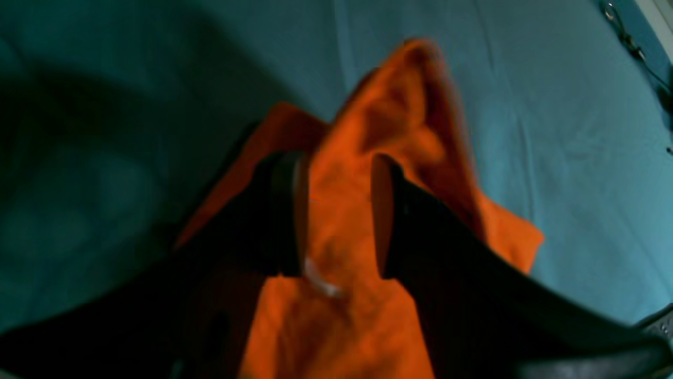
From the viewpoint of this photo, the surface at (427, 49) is 21.4 cm away.
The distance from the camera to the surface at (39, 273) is 14.5 cm.
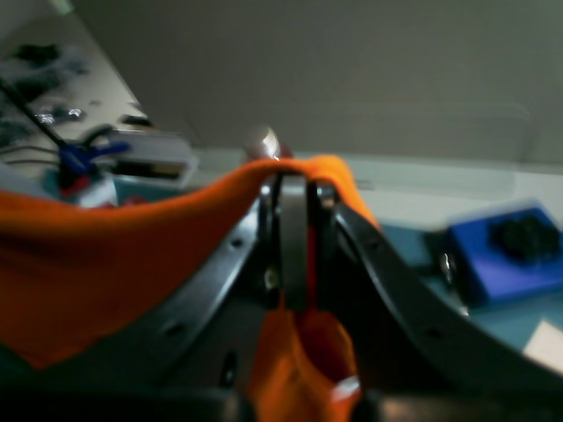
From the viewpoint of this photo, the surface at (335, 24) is 39.1 cm away.
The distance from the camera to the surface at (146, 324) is 6.0 cm.
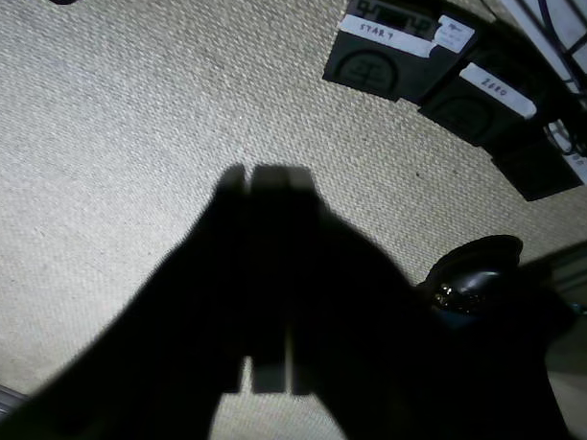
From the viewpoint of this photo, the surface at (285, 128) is 67.0 cm away.
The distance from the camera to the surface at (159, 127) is 69.2 cm.
